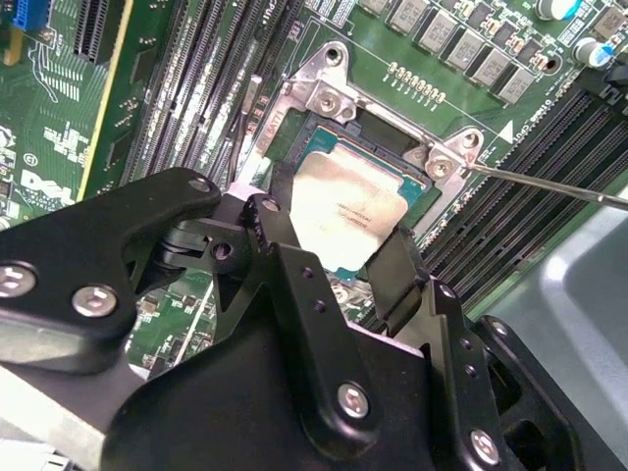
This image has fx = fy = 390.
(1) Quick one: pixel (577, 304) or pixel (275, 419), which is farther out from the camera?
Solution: Ranking pixel (275, 419) and pixel (577, 304) by depth, the farther comes out as pixel (577, 304).
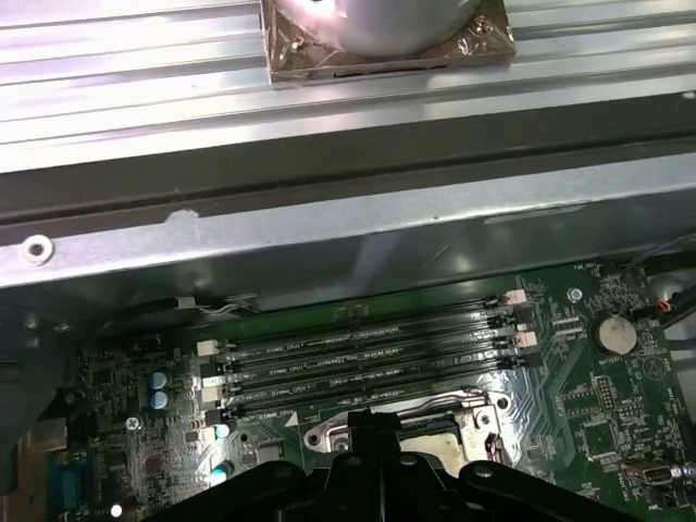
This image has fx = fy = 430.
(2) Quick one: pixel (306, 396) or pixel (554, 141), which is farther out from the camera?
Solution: Ranking pixel (554, 141) and pixel (306, 396) by depth, the farther comes out as pixel (306, 396).
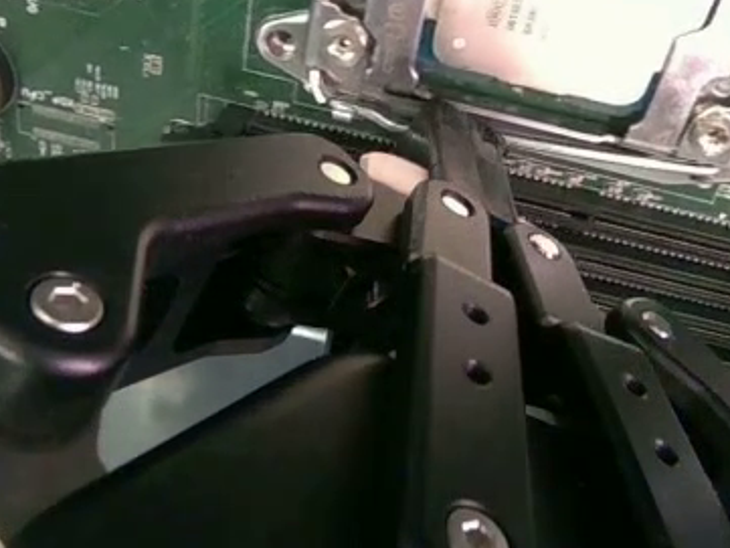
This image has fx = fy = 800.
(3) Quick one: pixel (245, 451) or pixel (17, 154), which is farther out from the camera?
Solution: Ranking pixel (17, 154) and pixel (245, 451) by depth, the farther comes out as pixel (17, 154).
